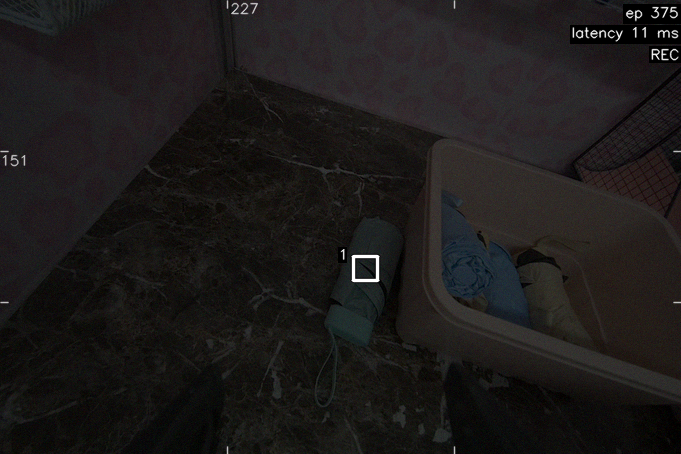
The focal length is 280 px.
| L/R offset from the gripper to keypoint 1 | Right: 1.6 inches |
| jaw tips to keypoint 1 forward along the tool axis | 8.7 inches |
